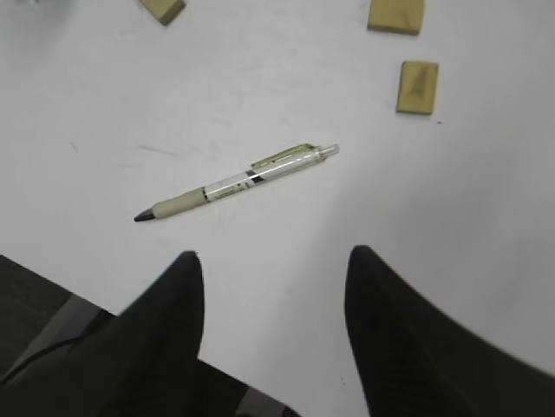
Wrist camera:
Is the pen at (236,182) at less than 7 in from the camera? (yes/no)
No.
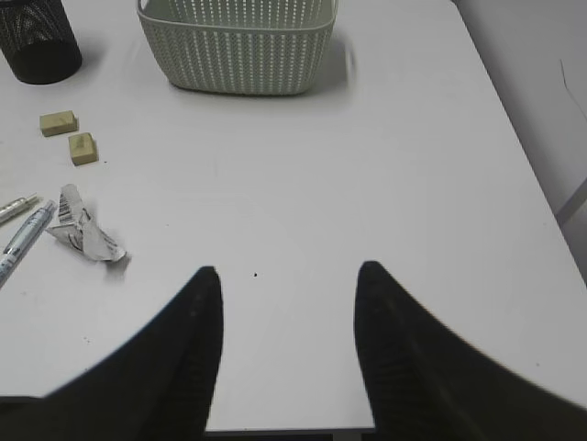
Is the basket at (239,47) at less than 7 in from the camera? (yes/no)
No.
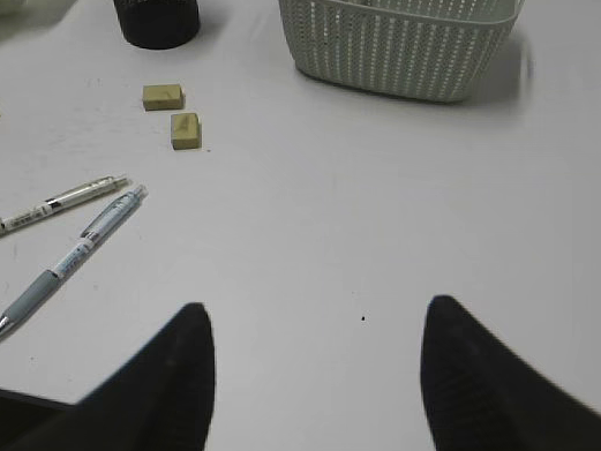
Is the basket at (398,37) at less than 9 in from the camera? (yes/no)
No.
